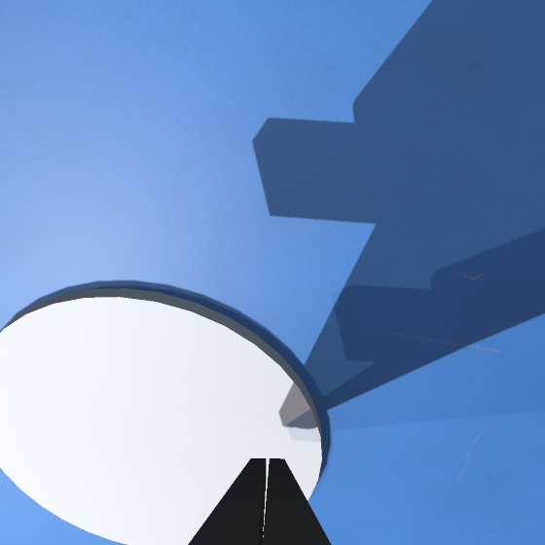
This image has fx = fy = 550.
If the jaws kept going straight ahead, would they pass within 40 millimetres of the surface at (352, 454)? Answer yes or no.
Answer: Yes
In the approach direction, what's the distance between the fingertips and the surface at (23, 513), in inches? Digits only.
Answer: 1.3
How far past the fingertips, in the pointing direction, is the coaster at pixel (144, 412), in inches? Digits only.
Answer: 0.4
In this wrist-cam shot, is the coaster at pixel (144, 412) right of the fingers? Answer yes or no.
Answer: No
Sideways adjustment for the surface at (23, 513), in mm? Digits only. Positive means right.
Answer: -85
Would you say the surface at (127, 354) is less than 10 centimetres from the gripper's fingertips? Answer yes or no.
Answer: Yes
